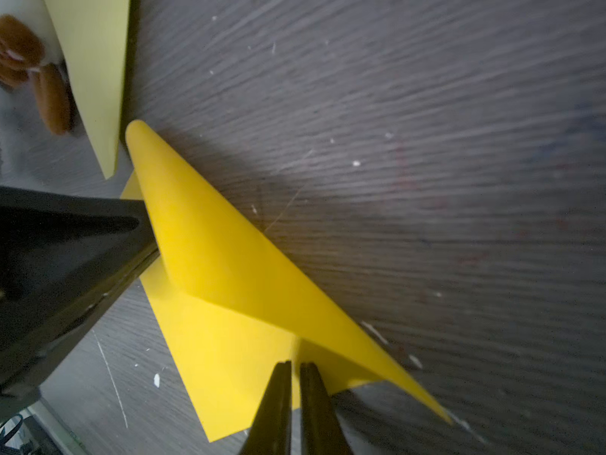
> From this vantage point, how far off is pixel <225, 29>? Reply in plain English.
Depth: 10.1 cm.
> Of pixel <375, 354> and pixel <74, 430>, which has the smaller depth? Reply in plain English.
Closer: pixel <375, 354>
> Now find how far pixel <367, 436> is from pixel <375, 354>. Reply in plain English.
3.2 cm or so.
> Which has the larger distance to the camera, pixel <146, 410> or pixel <419, 193>? Reply in plain English.
Looks like pixel <146, 410>.
> Pixel <38, 42> or pixel <367, 436>, farther from camera? Reply in plain English.
That would be pixel <38, 42>.
> Calculate the distance from pixel <225, 29> to pixel <419, 193>. Reply in plain English.
Approximately 9.5 cm.
> what's the real distance pixel <74, 430> to pixel <146, 410>
Reply in plain English.
I'd say 19.4 cm.
